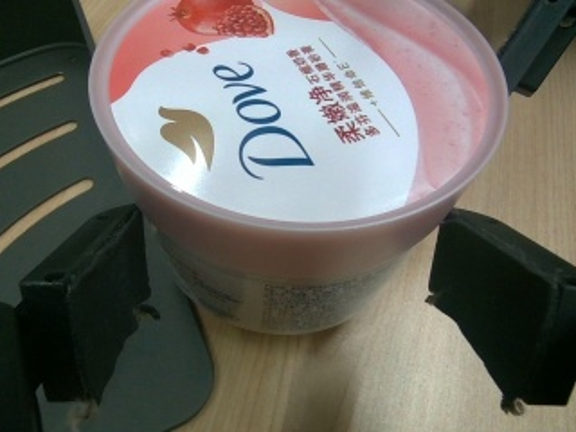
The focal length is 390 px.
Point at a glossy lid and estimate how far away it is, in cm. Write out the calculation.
Location: (296, 108)
Edge pixels: (95, 110), (504, 114)
Size in pixels = √((504 - 95)² + (114 - 110)²) = 409 px
Real size ≈ 8.0 cm
Distance = focal length · real size / size in pixels = 390 · 8.0 / 409 = 7.6 cm
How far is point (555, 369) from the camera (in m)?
0.062
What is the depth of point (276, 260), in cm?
7.1
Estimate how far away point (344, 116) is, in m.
0.075
